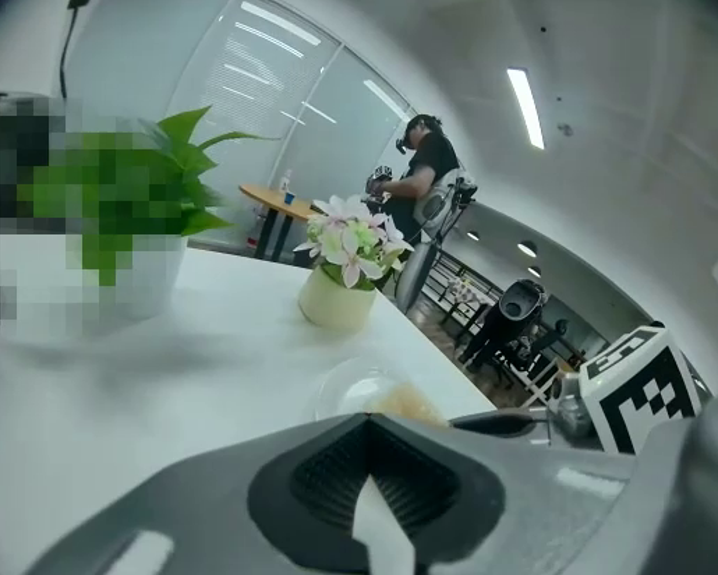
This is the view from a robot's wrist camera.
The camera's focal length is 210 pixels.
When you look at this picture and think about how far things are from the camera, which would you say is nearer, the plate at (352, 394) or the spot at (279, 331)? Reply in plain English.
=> The plate at (352, 394) sits closer.
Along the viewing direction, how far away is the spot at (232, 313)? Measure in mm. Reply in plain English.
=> It's 249 mm away.
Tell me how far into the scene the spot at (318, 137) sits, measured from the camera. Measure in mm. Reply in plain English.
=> The depth is 1874 mm.
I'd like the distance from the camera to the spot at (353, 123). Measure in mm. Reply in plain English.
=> Looks like 1961 mm.
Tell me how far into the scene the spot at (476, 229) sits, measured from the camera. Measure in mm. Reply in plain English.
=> About 3926 mm.
